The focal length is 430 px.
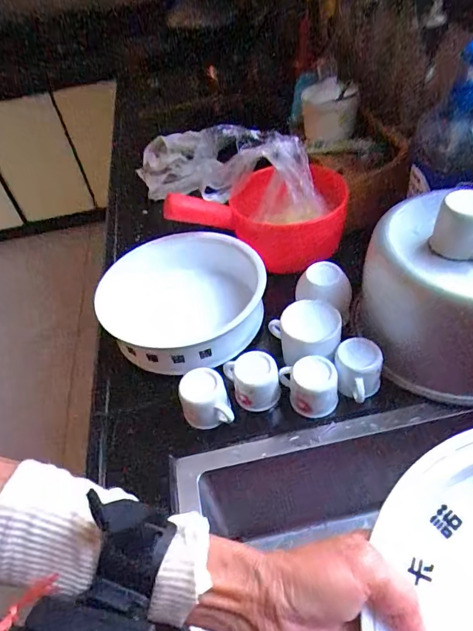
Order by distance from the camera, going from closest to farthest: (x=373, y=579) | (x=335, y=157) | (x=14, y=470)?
(x=373, y=579), (x=14, y=470), (x=335, y=157)

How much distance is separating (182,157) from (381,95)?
0.370m

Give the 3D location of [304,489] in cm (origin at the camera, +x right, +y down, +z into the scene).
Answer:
(7.7, 19.6, 48.5)

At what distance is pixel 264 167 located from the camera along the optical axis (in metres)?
0.660

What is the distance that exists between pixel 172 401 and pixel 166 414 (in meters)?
0.019

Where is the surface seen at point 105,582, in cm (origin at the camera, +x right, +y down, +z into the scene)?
(-7.5, 15.3, 24.8)

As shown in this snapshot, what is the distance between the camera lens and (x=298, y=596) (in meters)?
0.236

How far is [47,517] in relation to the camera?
259mm

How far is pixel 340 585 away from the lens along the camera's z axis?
0.233 metres

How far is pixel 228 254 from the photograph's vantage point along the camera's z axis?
643 millimetres

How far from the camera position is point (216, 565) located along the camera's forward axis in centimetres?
25.5

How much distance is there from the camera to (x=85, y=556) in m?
0.254

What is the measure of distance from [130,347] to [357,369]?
270 millimetres

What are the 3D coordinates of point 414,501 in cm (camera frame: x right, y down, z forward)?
(11.2, 11.7, 27.0)

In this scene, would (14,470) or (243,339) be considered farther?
(243,339)

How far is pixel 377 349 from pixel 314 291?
109 mm

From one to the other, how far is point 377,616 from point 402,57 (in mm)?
710

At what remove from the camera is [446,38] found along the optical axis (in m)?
0.567

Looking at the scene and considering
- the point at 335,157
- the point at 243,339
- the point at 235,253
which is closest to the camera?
the point at 243,339

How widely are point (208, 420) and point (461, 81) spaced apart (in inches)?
19.50

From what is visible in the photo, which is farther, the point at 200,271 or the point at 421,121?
the point at 200,271

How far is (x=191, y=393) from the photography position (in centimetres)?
47.3

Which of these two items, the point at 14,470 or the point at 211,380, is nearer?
the point at 14,470
